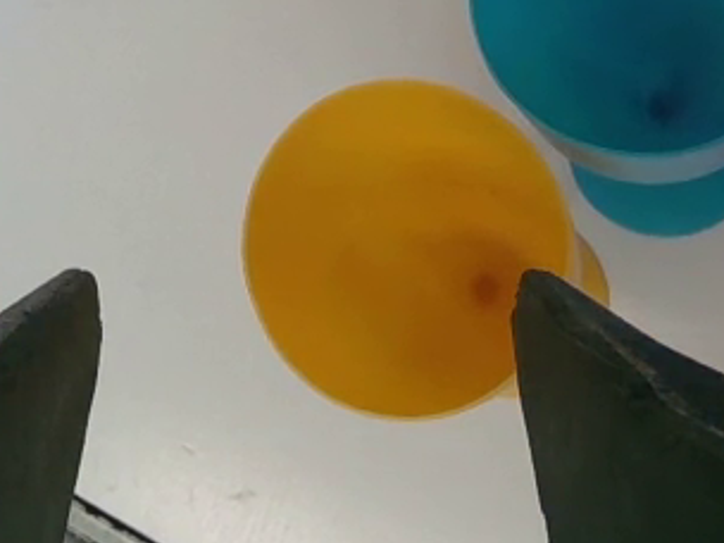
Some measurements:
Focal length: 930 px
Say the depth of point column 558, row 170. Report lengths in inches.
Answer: 15.1 inches
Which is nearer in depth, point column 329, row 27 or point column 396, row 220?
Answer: point column 396, row 220
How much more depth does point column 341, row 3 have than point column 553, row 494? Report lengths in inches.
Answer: 11.4 inches
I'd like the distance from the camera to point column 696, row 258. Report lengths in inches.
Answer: 14.2 inches
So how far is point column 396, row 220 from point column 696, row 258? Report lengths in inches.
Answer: 5.5 inches
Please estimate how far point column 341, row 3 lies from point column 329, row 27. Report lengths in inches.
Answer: 0.5 inches
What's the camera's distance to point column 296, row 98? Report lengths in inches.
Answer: 16.7 inches
